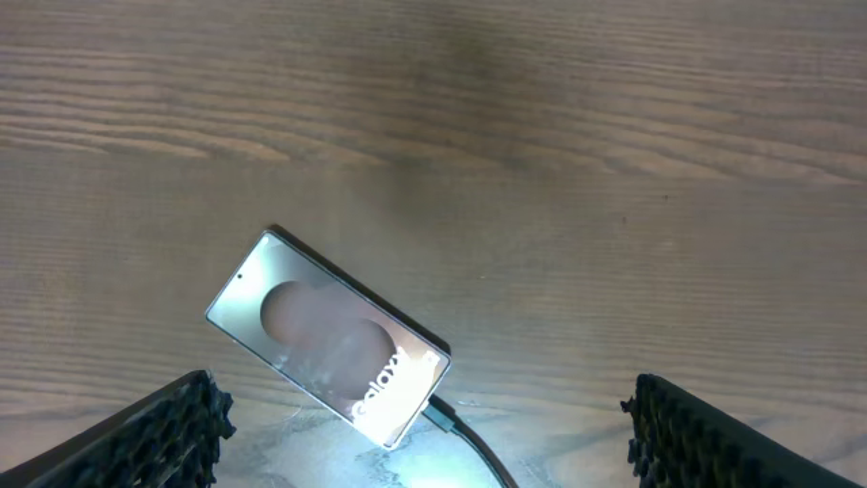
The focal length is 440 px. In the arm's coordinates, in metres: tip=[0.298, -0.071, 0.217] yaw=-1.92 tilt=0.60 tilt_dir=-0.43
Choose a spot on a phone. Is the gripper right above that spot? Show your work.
Phone: at (335, 339)
Where the gripper would land: (418, 335)
Error right in the image ≈ -0.058 m
Error up in the image ≈ -0.003 m
Image right, in the arm's axes = (cos(yaw), sin(yaw)) = (cos(-1.92), sin(-1.92)) = (-0.342, -0.940)
Image up, in the arm's axes = (-sin(yaw), cos(yaw)) = (0.940, -0.342)
Move = error right × image right + error up × image up = -0.058 × (-0.342, -0.940) + (-0.003) × (0.940, -0.342) = (0.017, 0.056) m
Target = tip + move = (0.298, -0.071) + (0.017, 0.056) = (0.315, -0.015) m
Distance to move = √(0.017² + 0.056²) = 0.059 m
Lined up (within 0.02 m)? 0.059 ≥ 0.02, so no
